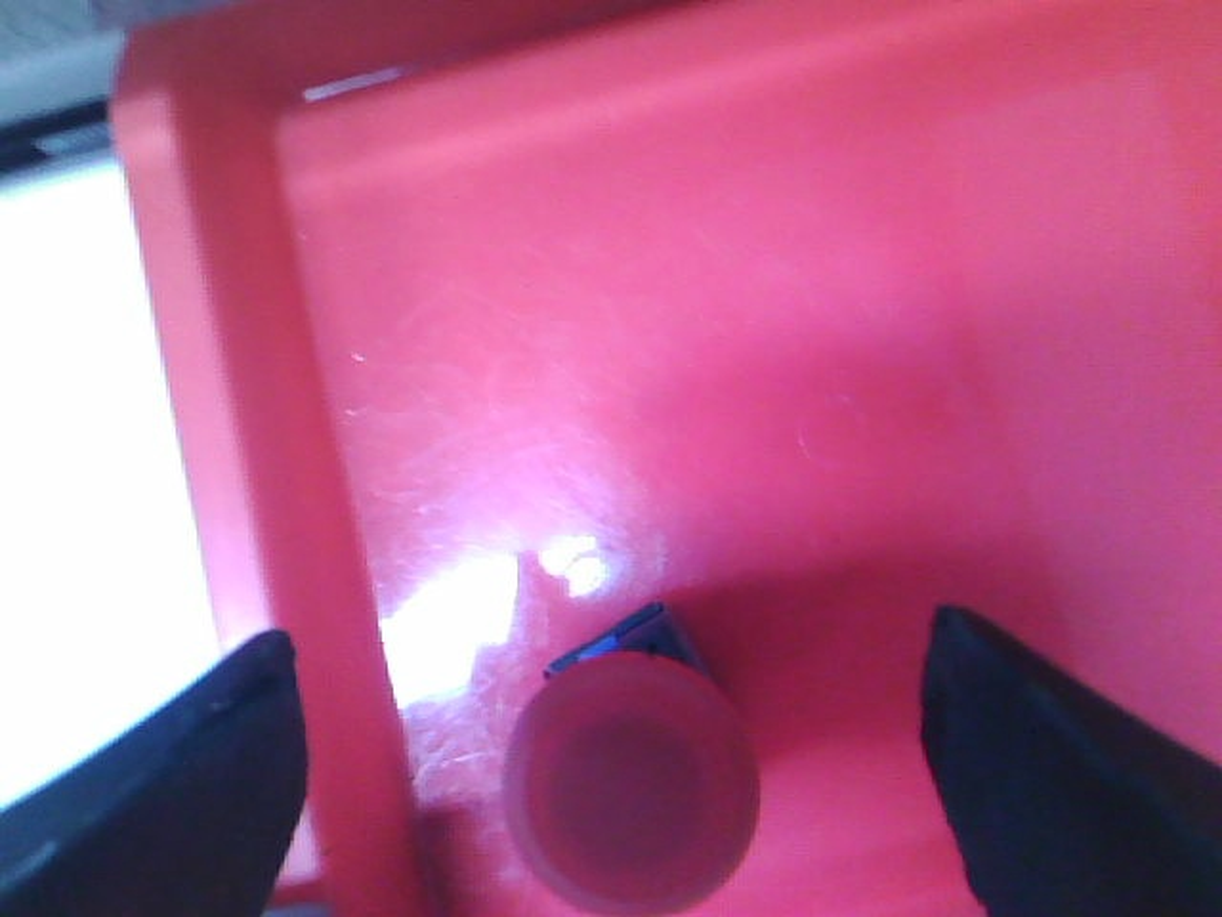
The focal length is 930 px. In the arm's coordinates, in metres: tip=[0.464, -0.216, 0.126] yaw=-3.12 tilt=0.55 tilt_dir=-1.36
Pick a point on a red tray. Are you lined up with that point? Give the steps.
Red tray: pixel (764, 346)
Spot straight below the gripper: (639, 680)
Error right in the image ≈ 0.025 m
Error up in the image ≈ 0.068 m
Image right, in the arm's axes = (cos(yaw), sin(yaw)) = (cos(-3.12), sin(-3.12)) = (-1.000, -0.022)
Image up, in the arm's axes = (-sin(yaw), cos(yaw)) = (0.022, -1.000)
Move = error right × image right + error up × image up = 0.025 × (-1.000, -0.022) + 0.068 × (0.022, -1.000) = (-0.024, -0.069) m
Target = tip + move = (0.464, -0.216) + (-0.024, -0.069) = (0.440, -0.285) m
Length of the move = √((-0.024)² + (-0.069)²) = 0.073 m
Lined up (within 0.02 m)? 0.073 ≥ 0.02, so no
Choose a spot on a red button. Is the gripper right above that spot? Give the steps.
Red button: pixel (632, 786)
Spot straight below the gripper: (639, 680)
Error right in the image ≈ -0.001 m
Error up in the image ≈ -0.015 m
Image right, in the arm's axes = (cos(yaw), sin(yaw)) = (cos(-3.12), sin(-3.12)) = (-1.000, -0.022)
Image up, in the arm's axes = (-sin(yaw), cos(yaw)) = (0.022, -1.000)
Move = error right × image right + error up × image up = -0.001 × (-1.000, -0.022) + (-0.015) × (0.022, -1.000) = (0.001, 0.015) m
Target = tip + move = (0.464, -0.216) + (0.001, 0.015) = (0.465, -0.201) m
Length of the move = √(0.001² + 0.015²) = 0.015 m
Lined up (within 0.02 m)? 0.015 < 0.02, so yes
